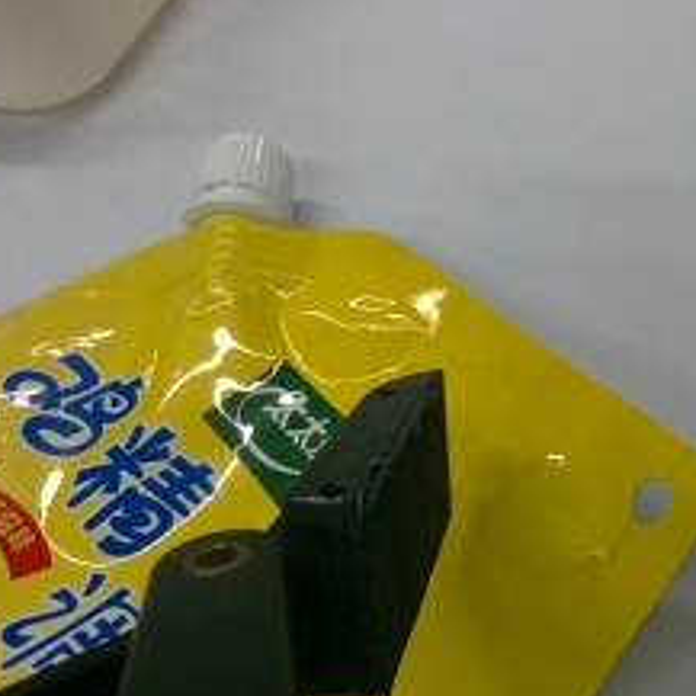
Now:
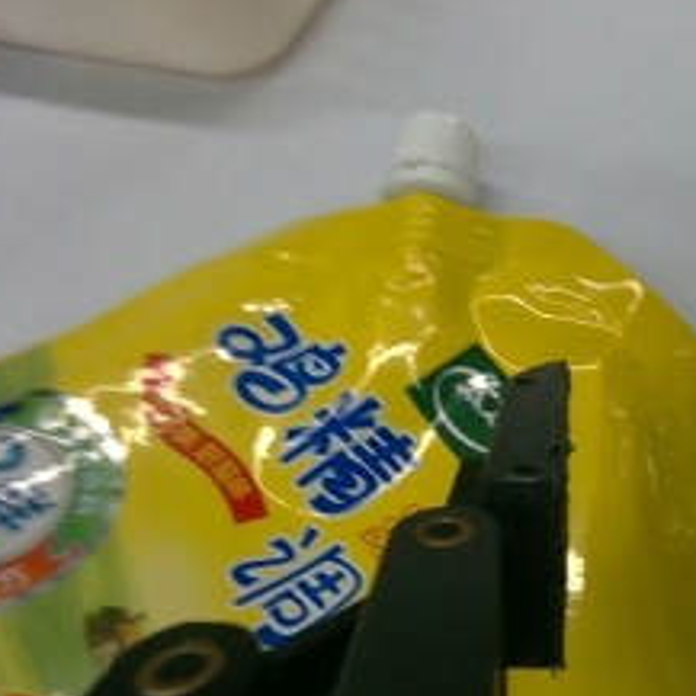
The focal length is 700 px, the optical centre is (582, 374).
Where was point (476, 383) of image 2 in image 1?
[284, 401]
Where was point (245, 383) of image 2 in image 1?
[36, 429]
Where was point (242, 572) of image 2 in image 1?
[14, 632]
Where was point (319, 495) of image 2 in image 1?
[107, 537]
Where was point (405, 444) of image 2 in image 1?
[204, 473]
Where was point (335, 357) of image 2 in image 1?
[133, 391]
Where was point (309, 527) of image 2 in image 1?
[95, 573]
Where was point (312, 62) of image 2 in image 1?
[138, 92]
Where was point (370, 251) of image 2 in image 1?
[173, 279]
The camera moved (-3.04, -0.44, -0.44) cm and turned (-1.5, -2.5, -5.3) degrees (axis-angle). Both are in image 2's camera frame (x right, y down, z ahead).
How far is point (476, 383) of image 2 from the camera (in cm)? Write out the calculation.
In image 1: (284, 401)
Lens distortion: small
Without the rotation = (284, 401) rotated by (1.5, 2.5, 5.3) degrees = (319, 357)
Shift in x = 319 − 476 = -157 px
Pixels from centre = 319 − 582 = -263 px
Depth = (focal length × move right − pixels from centre × move ahead) / shift = (700 × (-3.04) − (-263) × (-0.44)) / (-157) = (-2128 − 115.72) / (-157) = -2243.72 / (-157) = 14.3 cm
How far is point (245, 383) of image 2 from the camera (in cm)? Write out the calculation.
In image 1: (36, 429)
Lens distortion: small
Without the rotation = (36, 429) rotated by (1.5, 2.5, 5.3) degrees = (82, 362)
Shift in x = 82 − 245 = -163 px
Pixels from centre = 82 − 582 = -500 px
Depth = (focal length × move right − pixels from centre × move ahead) / shift = (700 × (-3.04) − (-500) × (-0.44)) / (-163) = (-2128 − 220) / (-163) = -2348 / (-163) = 14.4 cm
